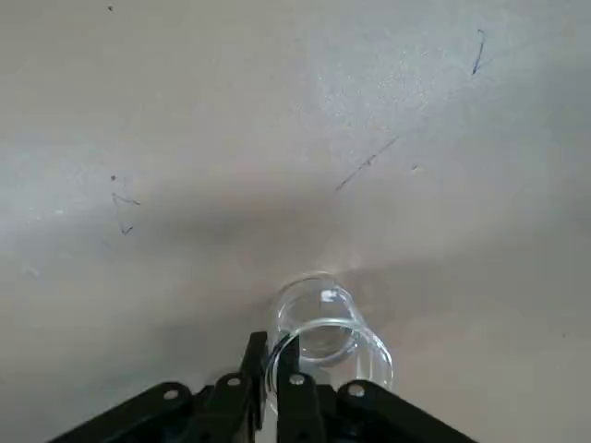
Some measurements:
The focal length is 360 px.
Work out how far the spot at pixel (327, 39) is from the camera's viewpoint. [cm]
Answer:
17.2 centimetres
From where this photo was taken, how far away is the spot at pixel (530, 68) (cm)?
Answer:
17.2 centimetres
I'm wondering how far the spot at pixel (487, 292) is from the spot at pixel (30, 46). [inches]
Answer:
10.5 inches
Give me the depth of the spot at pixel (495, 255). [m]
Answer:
0.189 metres
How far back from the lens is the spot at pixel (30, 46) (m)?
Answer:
0.175 metres
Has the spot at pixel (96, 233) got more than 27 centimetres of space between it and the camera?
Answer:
No
